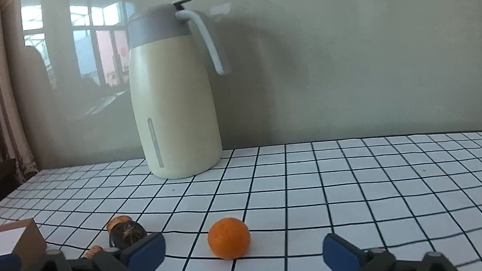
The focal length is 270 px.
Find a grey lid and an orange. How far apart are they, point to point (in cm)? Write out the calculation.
Grey lid: at (157, 23), depth ≈ 32.0 cm
Orange: at (229, 235), depth ≈ 22.6 cm
Offset across the image ≈ 28.8 cm
Depth offset = 32.0 - 22.6 = 9.4 cm
Total distance = sqrt(offset across the image^2 + depth offset^2) = sqrt(28.8^2 + 9.4^2) = 30.3 cm
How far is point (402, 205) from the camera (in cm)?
26.1
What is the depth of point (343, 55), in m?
0.418
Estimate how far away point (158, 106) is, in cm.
36.0
